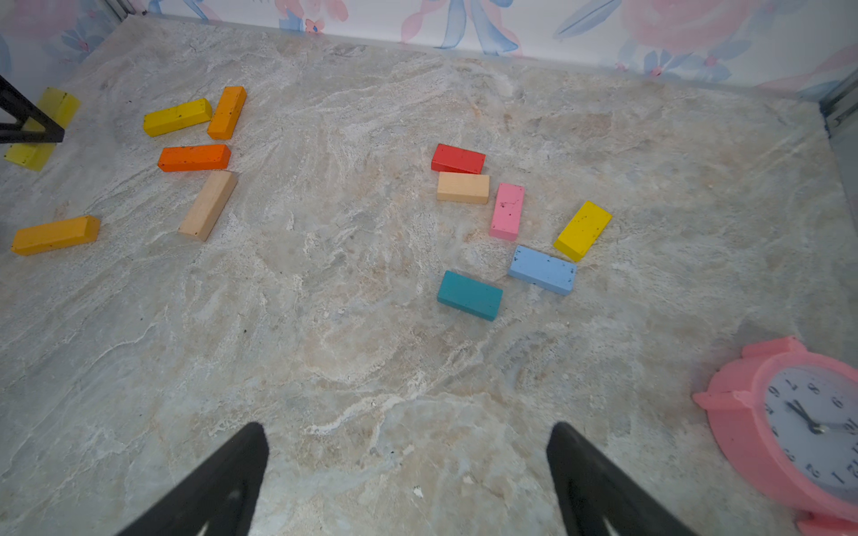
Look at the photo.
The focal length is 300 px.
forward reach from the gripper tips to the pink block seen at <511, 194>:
0.282 meters.
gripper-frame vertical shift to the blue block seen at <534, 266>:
Down 0.049 meters.
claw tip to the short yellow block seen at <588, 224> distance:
0.310 meters.
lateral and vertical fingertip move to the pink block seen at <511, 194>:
Right 0.112 meters, up 0.005 meters.
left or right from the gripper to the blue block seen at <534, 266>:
Right.
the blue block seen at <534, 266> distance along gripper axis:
0.215 meters.
